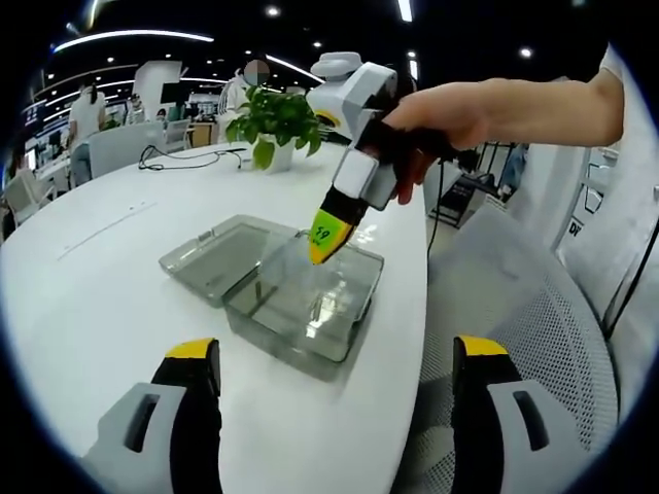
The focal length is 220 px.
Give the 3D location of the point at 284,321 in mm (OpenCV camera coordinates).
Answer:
(-52, 80, 215)

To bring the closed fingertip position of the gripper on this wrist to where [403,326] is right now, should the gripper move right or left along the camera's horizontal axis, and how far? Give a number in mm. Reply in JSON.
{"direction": "right", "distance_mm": 79}

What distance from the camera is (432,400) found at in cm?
16.3

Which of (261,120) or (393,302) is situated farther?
(261,120)

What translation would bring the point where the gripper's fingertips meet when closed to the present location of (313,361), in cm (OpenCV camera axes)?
(-2.3, 5.0, 6.6)

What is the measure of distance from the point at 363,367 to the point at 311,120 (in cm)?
66.3

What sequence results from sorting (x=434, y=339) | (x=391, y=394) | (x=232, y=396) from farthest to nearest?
(x=434, y=339)
(x=391, y=394)
(x=232, y=396)

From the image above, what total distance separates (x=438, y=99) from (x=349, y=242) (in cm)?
28.5

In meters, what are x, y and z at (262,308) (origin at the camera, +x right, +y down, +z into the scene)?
(-0.079, 0.069, 0.223)

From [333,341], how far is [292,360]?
4.8 centimetres

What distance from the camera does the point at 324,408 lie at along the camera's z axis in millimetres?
144

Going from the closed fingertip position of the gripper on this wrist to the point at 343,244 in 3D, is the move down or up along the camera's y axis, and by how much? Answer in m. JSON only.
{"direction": "up", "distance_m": 0.060}

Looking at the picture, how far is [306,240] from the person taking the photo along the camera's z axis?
0.980ft

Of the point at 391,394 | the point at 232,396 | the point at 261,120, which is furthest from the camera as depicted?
the point at 261,120

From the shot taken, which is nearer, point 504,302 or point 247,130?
point 504,302

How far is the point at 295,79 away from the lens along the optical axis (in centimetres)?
423.7

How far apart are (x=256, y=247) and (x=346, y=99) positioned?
21.3cm

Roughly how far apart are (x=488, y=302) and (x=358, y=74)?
11.11 inches

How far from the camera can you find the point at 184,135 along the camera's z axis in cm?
216.2

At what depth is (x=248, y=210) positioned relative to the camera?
413 mm

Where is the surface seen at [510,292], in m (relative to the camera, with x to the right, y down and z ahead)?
(0.211, 0.057, 0.193)

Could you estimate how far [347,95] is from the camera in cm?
14.1

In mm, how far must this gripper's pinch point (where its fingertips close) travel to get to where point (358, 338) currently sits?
111

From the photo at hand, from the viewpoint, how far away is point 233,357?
16.5cm

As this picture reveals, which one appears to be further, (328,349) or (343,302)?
(343,302)

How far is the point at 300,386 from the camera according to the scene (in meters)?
0.158

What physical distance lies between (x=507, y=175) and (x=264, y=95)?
9.806 feet
